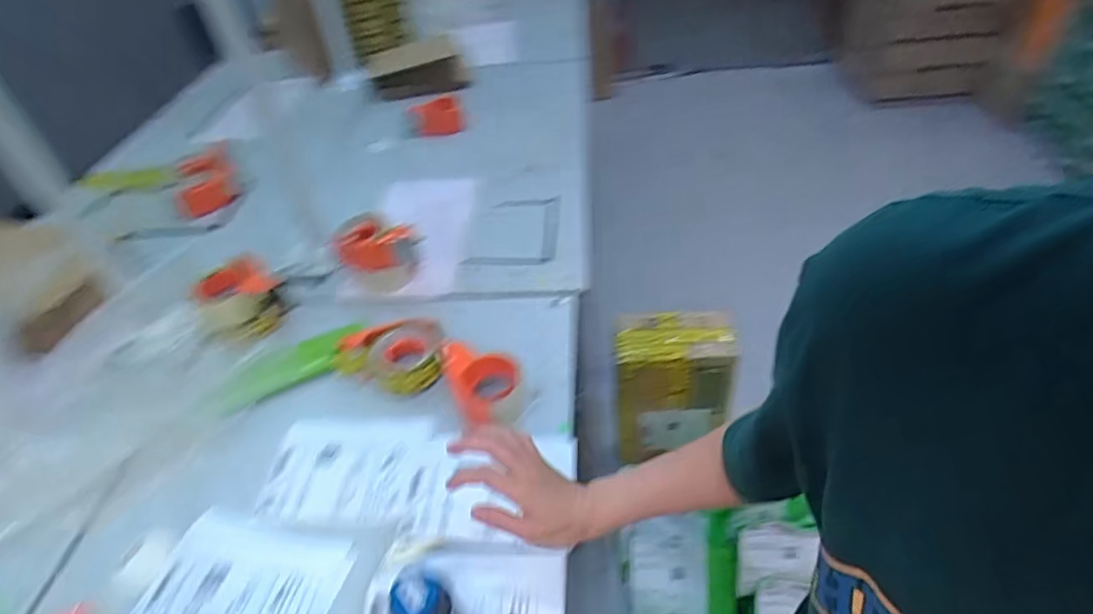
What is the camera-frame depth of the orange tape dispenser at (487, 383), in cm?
79.8
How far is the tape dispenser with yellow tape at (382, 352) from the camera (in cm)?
85.3
